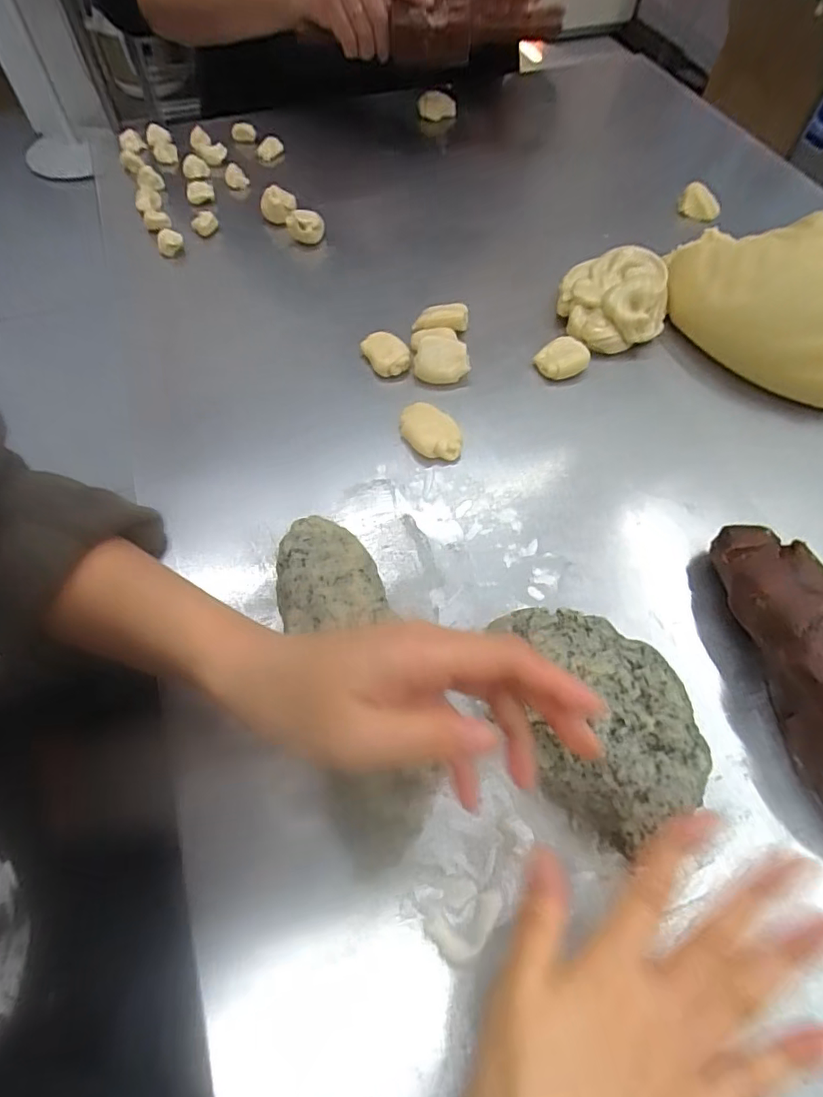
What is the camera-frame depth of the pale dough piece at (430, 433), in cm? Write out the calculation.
Edges: (400, 433), (461, 433)
True span parallel to the image plane ≈ 4.9 cm
Apparent span = 461 - 400 = 61 px
Focal length ≈ 540 px
Depth = focal length × true span / apparent span = 540 × 4.9 / 61 = 43.4 cm
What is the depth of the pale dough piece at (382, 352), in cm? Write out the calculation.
Edges: (360, 353), (411, 353)
True span parallel to the image plane ≈ 4.4 cm
Apparent span = 411 - 360 = 51 px
Depth = focal length × true span / apparent span = 540 × 4.4 / 51 = 46.6 cm
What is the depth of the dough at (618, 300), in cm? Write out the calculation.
Edges: (556, 300), (667, 300)
True span parallel to the image plane ≈ 10.2 cm
Apparent span = 667 - 556 = 111 px
Depth = focal length × true span / apparent span = 540 × 10.2 / 111 = 49.6 cm
